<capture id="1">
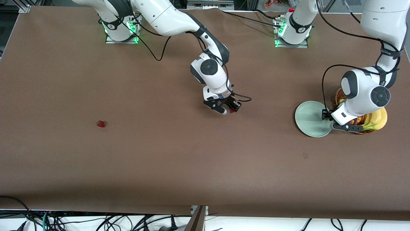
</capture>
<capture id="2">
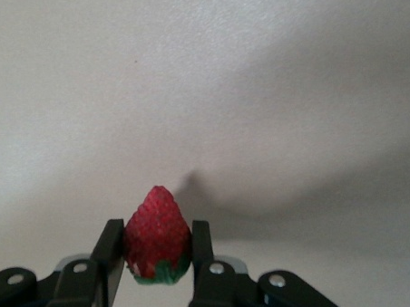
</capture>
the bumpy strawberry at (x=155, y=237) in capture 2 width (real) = 27 mm
